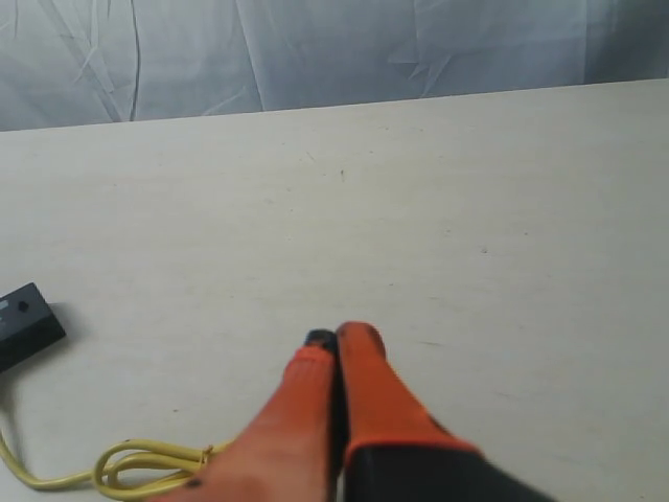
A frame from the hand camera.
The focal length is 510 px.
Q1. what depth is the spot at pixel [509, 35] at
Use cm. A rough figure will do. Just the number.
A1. 71

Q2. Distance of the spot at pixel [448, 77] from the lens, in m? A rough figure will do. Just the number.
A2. 0.75

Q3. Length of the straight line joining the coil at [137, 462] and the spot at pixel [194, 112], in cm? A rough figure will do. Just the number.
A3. 65

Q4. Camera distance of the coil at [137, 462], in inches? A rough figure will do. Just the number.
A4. 11

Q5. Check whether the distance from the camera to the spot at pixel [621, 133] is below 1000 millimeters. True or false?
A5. true

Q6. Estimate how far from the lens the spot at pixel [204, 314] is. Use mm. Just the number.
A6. 388

